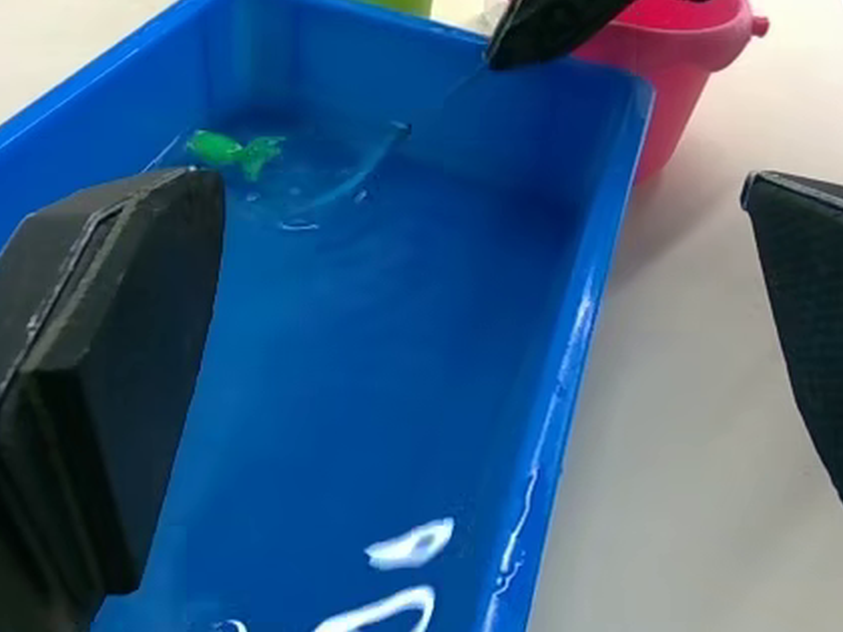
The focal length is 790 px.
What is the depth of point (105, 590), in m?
0.068
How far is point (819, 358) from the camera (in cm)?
8.3
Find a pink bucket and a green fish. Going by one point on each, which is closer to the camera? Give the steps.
Pink bucket: at (709, 35), depth ≈ 27.8 cm
Green fish: at (217, 151), depth ≈ 33.4 cm
Comparison: 27.8 < 33.4
Closer: pink bucket
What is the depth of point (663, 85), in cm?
29.6
